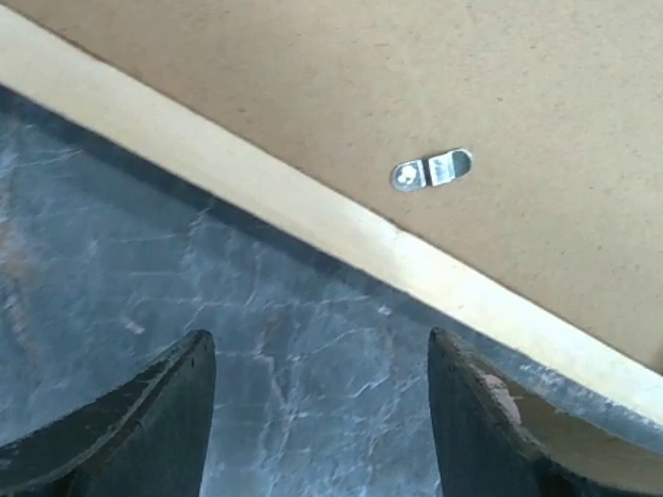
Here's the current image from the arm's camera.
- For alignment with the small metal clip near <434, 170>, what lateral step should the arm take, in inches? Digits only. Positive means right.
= 1.2
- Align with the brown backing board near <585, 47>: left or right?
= right
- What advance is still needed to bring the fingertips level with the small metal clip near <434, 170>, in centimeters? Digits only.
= 4.6
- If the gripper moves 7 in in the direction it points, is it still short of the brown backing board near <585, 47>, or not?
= No.
